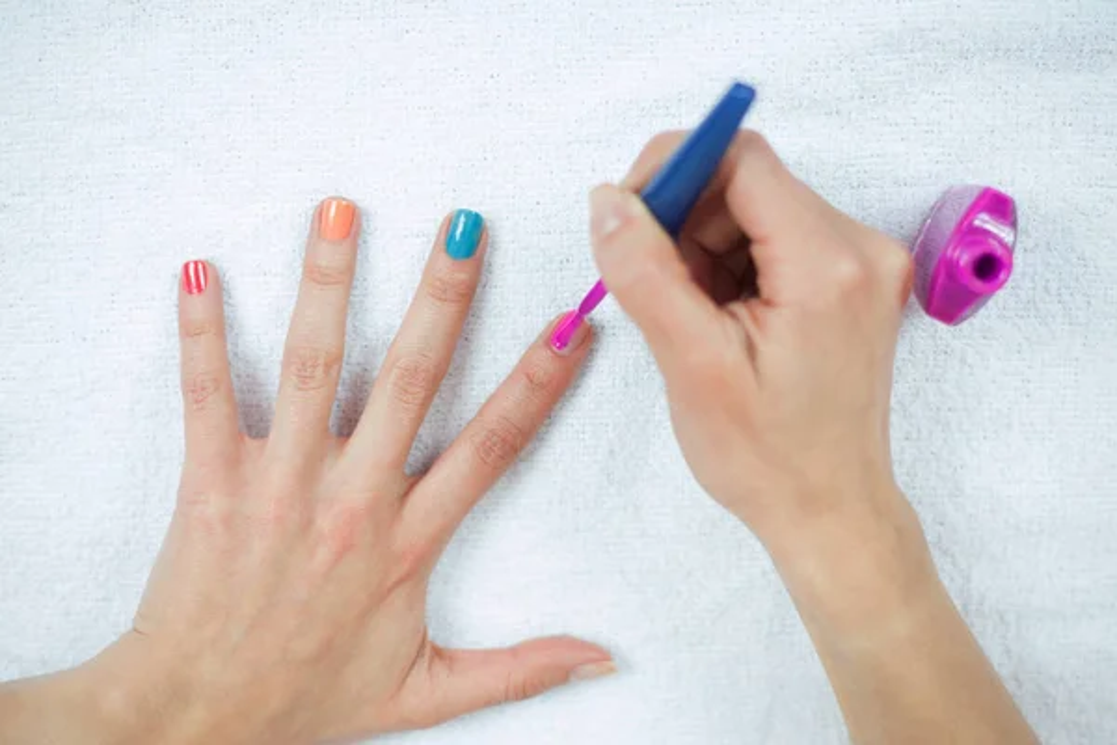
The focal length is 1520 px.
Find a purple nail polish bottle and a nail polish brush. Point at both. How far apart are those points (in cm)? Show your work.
Purple nail polish bottle: pixel (965, 252), depth: about 42.0 cm
Nail polish brush: pixel (676, 187), depth: about 37.4 cm
Gap in the image plane: about 8.4 cm
Depth gap = 42.0 - 37.4 = 4.6 cm
Total distance = sqrt(gap in the image plane^2 + depth gap^2) = sqrt(8.4^2 + 4.6^2) = 9.6 cm
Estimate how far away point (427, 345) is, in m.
0.439
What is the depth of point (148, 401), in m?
0.461
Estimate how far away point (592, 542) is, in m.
0.460
